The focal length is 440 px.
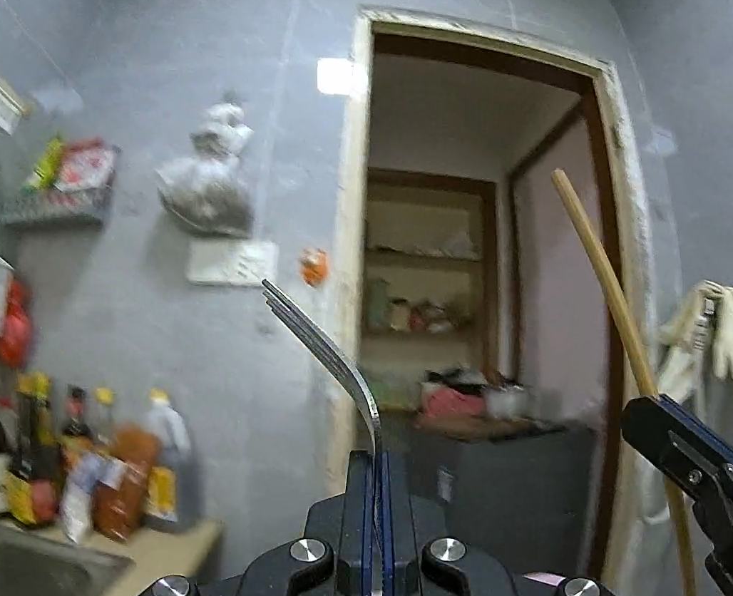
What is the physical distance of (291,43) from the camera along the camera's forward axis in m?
0.94

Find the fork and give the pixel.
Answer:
(326, 356)

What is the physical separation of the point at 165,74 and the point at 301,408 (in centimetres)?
85.7

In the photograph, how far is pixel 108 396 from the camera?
2.396ft

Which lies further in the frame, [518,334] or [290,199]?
[518,334]

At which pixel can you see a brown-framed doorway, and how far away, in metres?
[483, 313], 2.193 metres

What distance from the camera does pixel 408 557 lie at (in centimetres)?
7.3

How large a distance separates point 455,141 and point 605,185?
132.2 centimetres

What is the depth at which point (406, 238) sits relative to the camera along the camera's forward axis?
2.32 meters

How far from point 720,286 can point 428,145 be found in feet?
5.86

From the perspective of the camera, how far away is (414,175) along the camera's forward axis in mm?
2241

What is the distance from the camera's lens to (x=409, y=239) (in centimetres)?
232.2

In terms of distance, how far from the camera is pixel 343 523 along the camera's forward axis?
8.5 cm

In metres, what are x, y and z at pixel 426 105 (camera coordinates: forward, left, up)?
(1.994, -0.289, 0.954)

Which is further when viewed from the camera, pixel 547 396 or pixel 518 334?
pixel 518 334

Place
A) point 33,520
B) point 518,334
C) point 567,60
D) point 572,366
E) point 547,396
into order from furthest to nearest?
point 518,334, point 547,396, point 572,366, point 567,60, point 33,520

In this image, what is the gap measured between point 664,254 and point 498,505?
2.785 ft

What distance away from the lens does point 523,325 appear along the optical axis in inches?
77.92

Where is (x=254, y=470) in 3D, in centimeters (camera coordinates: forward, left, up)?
(76.7, 21.6, -32.3)
